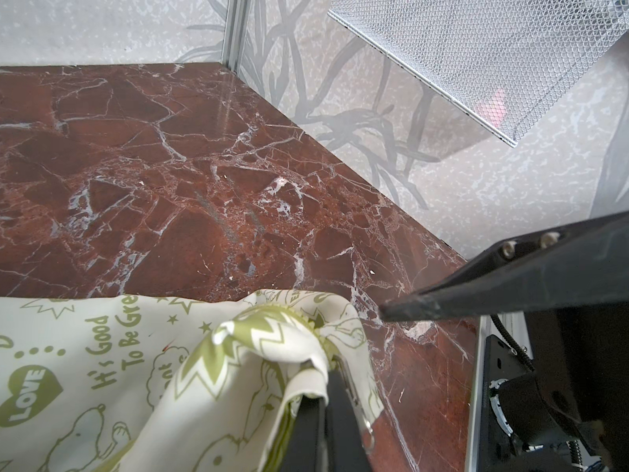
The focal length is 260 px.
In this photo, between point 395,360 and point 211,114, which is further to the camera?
point 211,114

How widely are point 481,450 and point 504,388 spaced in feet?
0.243

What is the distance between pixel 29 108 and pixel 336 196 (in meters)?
0.411

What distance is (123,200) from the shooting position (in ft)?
1.002

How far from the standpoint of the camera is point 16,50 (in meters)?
0.386

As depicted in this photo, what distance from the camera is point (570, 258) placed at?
70 millimetres

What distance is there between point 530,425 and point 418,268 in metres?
0.220

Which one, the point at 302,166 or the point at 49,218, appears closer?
the point at 49,218

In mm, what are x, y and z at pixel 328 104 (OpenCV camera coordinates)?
(32, -278, 597)

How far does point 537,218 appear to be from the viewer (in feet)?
1.597

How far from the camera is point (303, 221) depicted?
398mm

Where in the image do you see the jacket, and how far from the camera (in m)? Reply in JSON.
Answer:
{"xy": [72, 368], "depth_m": 0.183}

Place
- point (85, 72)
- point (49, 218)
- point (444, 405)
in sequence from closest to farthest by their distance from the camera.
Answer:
point (49, 218) → point (444, 405) → point (85, 72)

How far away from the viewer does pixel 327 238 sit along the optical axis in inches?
15.50

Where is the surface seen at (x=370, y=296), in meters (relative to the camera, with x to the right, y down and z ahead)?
(0.078, 0.077, 0.359)

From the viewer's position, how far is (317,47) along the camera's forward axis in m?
0.556

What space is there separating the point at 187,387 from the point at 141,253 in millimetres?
230

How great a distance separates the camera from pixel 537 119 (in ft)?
1.136
